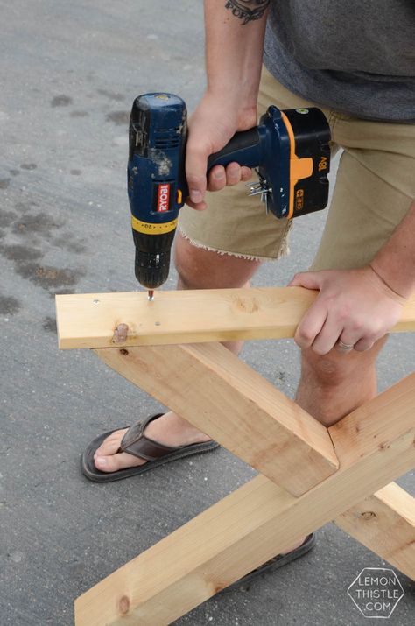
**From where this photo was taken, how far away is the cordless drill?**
1.54 metres

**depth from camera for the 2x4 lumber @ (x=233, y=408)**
1.49 metres

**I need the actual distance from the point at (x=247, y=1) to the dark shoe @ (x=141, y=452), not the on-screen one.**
0.81 metres

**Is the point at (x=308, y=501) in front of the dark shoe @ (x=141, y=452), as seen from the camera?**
Yes

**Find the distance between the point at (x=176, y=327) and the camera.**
1.43 metres

